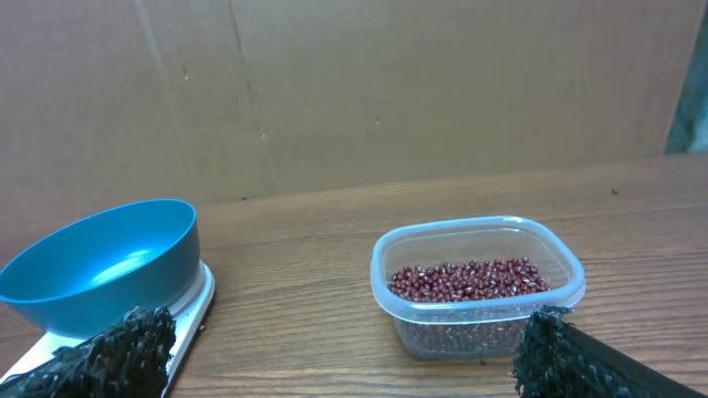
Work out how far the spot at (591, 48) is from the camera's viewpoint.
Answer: 52.4cm
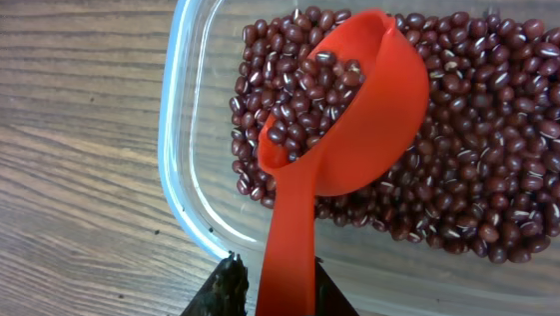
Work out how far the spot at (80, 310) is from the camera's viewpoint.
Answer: 21.1cm
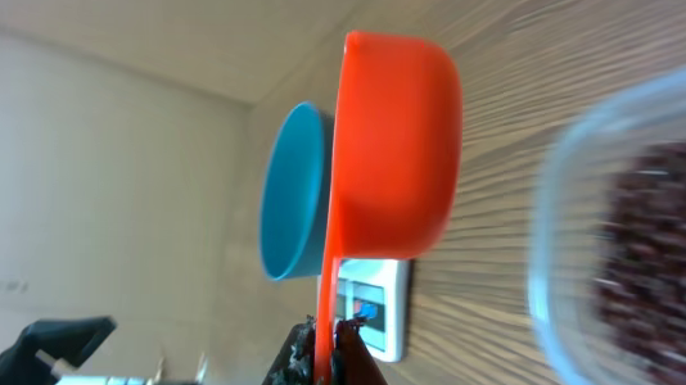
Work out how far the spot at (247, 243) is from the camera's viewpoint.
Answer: 90.9cm
